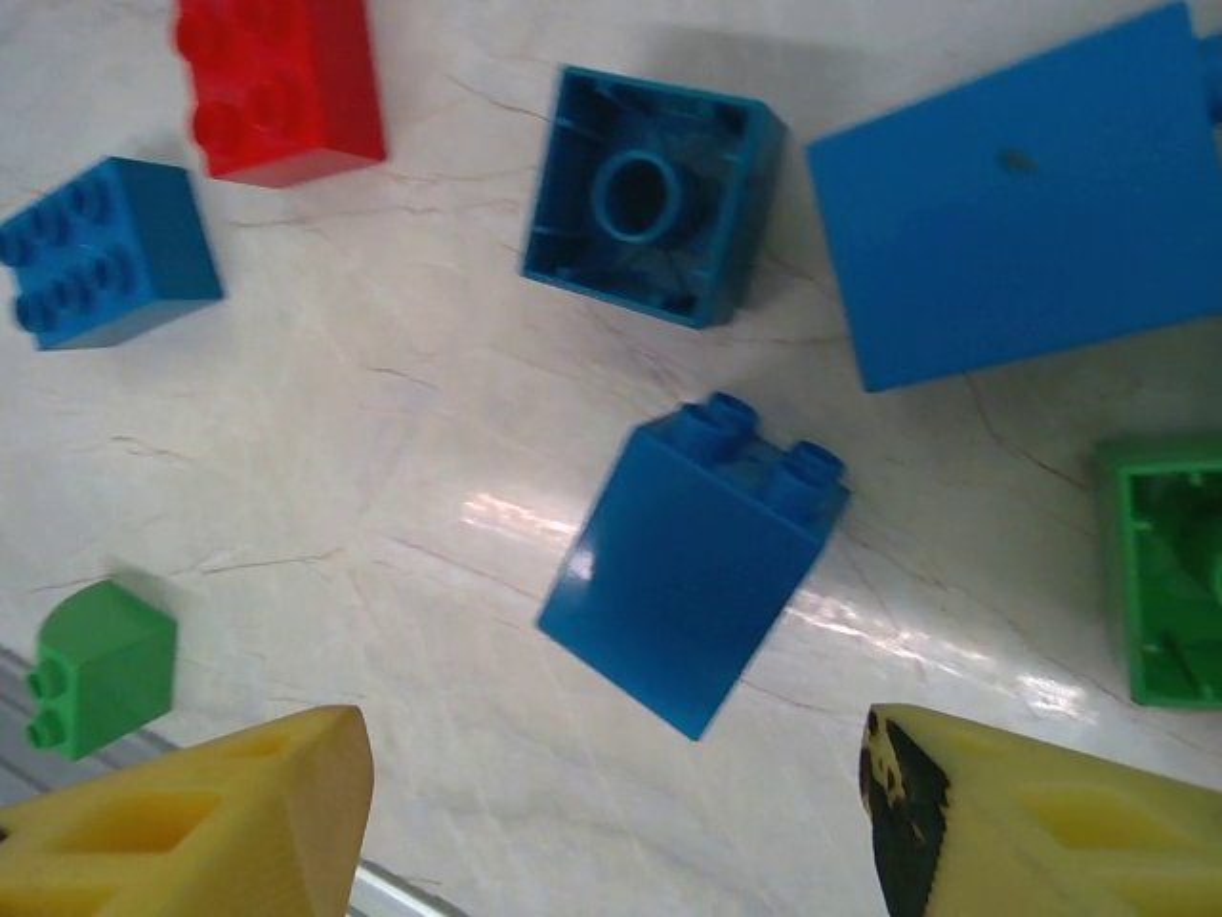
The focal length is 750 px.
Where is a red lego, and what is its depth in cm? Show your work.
Position in the image: (287, 115)
Edge pixels: (198, 98), (372, 74)
Span in the image = sqrt((372 - 198)^2 + (98 - 74)^2) = 176 px
Real span ≈ 3.4 cm
Distance = focal length * real span / span in the image = 750 * 3.4 / 176 = 14.5 cm
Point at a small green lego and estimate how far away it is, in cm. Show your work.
Position in the image: (100, 682)
Edge pixels: (94, 749), (108, 582)
Span in the image = sqrt((108 - 94)^2 + (749 - 582)^2) = 168 px
Real span ≈ 4.6 cm
Distance = focal length * real span / span in the image = 750 * 4.6 / 168 = 20.5 cm
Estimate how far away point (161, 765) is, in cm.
7.3
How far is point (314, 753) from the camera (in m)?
0.078
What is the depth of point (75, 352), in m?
0.208
